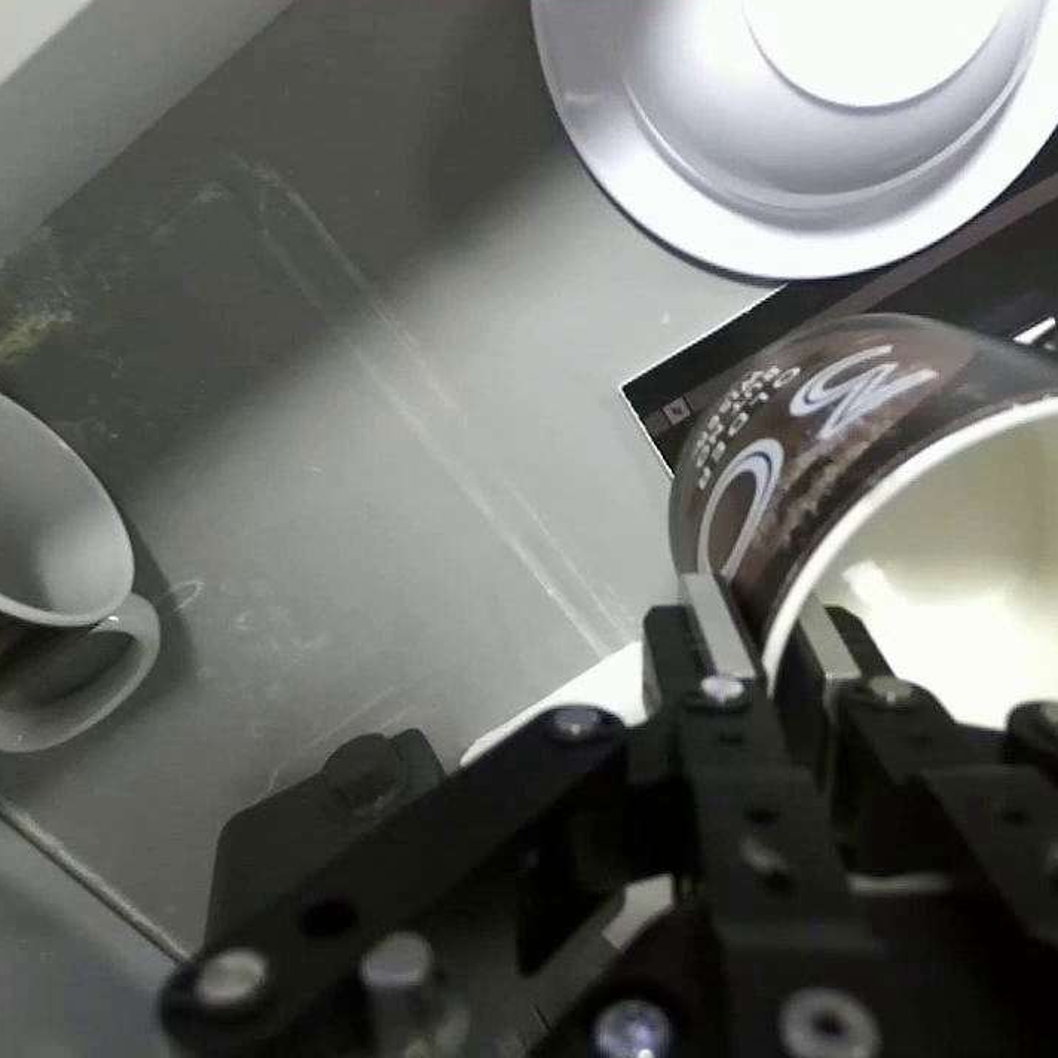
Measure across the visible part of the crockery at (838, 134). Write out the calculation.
Physical size ~ 14.4 cm
Endpoints: (568, 134), (1049, 134)
Size in pixels = 1049 - 568 = 481 px
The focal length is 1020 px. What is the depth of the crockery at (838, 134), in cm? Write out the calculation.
Depth = focal length * physical size / size in pixels = 1020 * 14.4 / 481 = 30.5 cm
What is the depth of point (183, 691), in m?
0.363
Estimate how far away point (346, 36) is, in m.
0.289
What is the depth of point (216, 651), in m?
0.358
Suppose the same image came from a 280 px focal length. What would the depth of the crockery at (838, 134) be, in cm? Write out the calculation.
Depth = focal length * physical size / size in pixels = 280 * 14.4 / 481 = 8.4 cm
